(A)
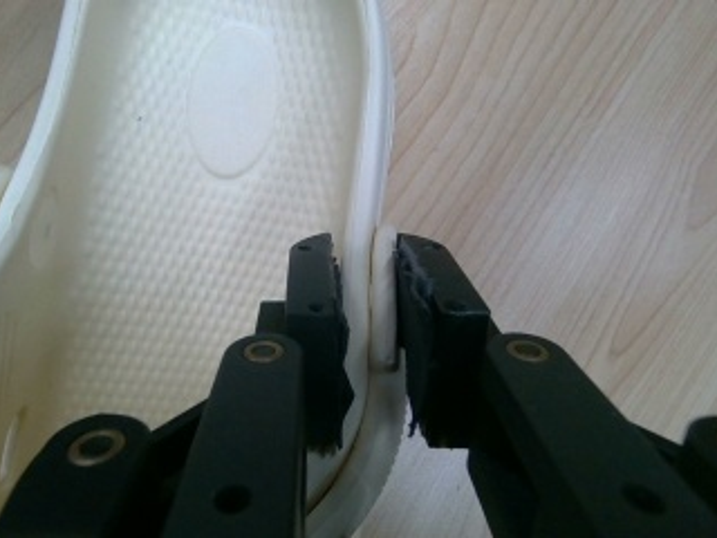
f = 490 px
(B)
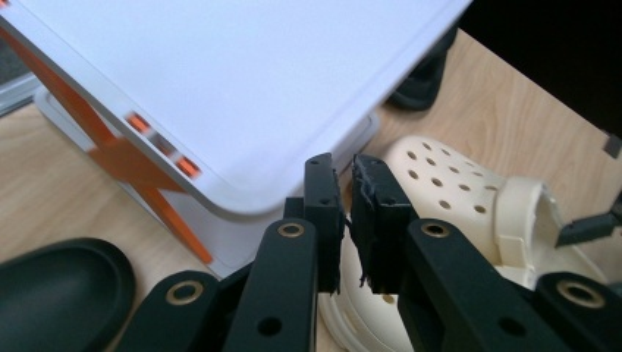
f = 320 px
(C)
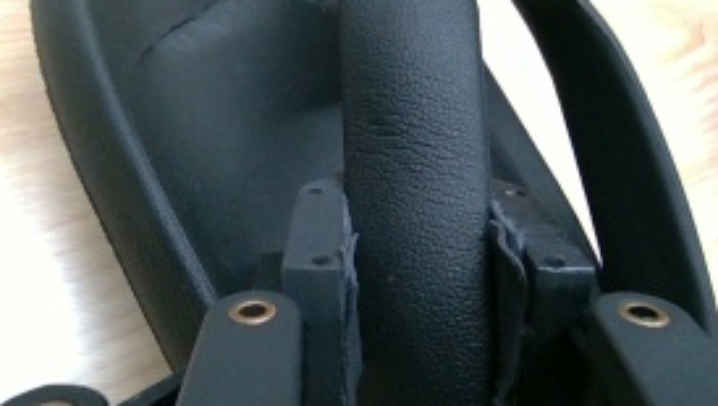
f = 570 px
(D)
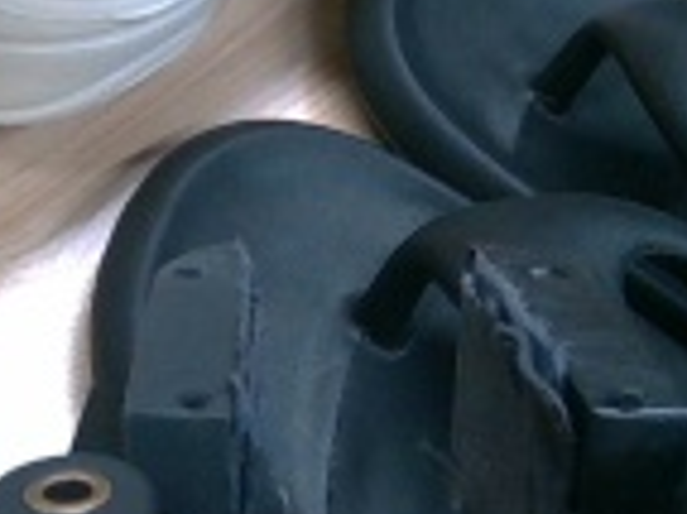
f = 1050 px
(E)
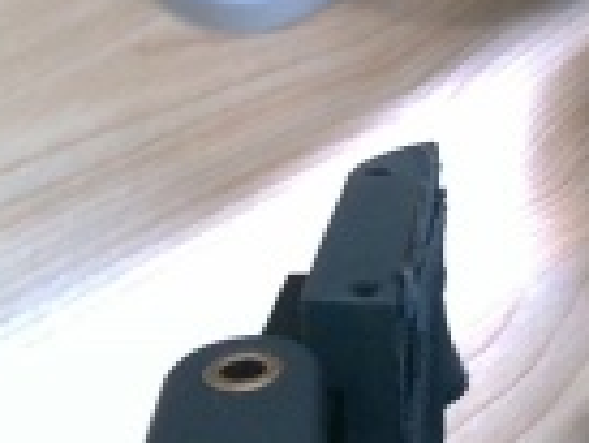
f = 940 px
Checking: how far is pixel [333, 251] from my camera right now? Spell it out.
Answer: eighty-seven millimetres
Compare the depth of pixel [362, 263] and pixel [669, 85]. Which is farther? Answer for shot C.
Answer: pixel [669, 85]
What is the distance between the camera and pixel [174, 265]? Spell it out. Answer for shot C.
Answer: eighty-eight millimetres
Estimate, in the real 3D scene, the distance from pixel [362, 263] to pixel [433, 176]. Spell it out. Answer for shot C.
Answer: seventeen millimetres
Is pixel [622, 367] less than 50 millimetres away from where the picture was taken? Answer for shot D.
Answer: nope
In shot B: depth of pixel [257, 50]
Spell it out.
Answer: one hundred fifty-seven millimetres
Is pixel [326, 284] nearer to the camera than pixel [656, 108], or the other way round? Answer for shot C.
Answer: pixel [326, 284]
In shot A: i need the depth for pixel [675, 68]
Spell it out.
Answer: one hundred ninety-nine millimetres
